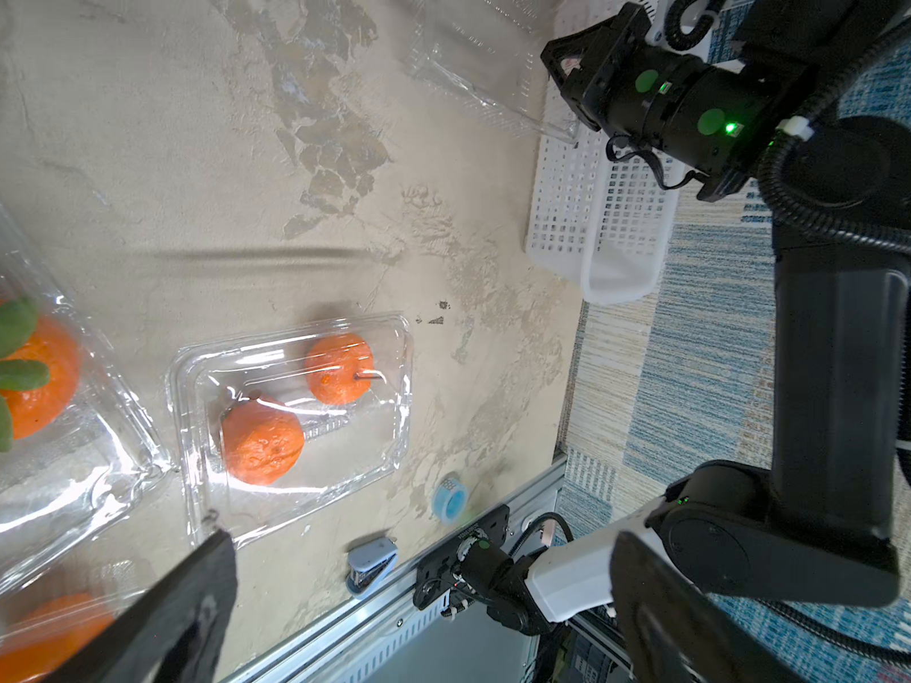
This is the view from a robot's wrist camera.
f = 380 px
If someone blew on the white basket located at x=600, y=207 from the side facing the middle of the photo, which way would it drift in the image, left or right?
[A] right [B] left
A
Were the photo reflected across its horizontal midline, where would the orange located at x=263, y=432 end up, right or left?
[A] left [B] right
A
